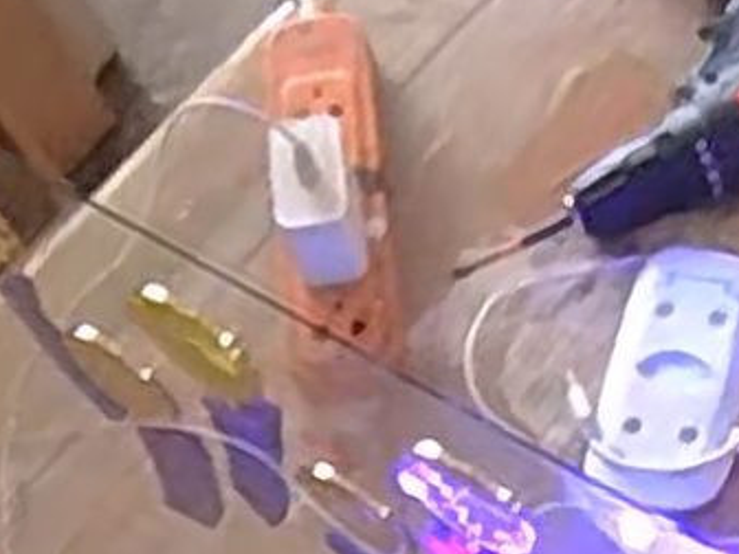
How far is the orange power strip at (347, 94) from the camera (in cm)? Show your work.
Edge pixels: (322, 7), (359, 352)
Physical span ~ 16.5 cm
Apparent span = sqrt((359 - 322)**2 + (352 - 7)**2) = 347 px
Focal length ~ 1670 px
Distance = focal length * physical span / apparent span = 1670 * 16.5 / 347 = 79.4 cm
